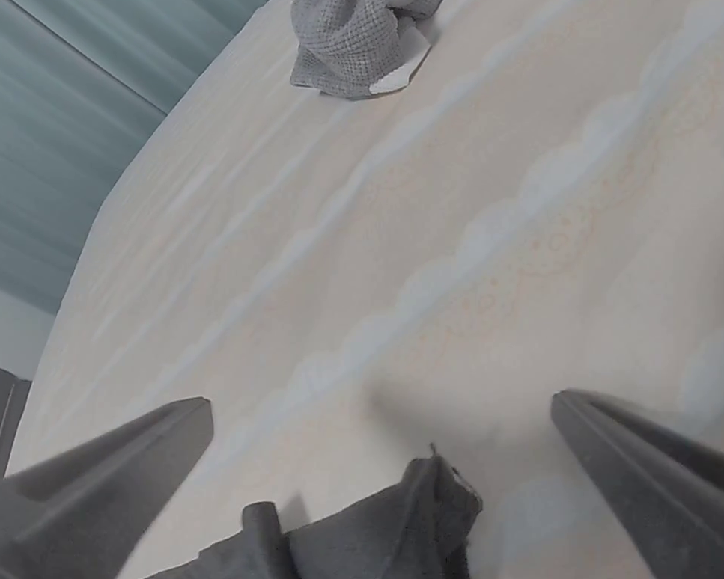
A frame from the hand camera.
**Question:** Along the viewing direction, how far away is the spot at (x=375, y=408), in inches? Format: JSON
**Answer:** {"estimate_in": 5.2}

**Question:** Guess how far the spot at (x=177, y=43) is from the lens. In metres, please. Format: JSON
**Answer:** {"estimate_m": 1.115}

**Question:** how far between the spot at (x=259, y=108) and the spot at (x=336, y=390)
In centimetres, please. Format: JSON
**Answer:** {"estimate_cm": 31.9}

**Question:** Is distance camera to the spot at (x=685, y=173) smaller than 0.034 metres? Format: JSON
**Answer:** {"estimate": false}

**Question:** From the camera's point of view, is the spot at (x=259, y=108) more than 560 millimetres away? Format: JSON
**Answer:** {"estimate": false}

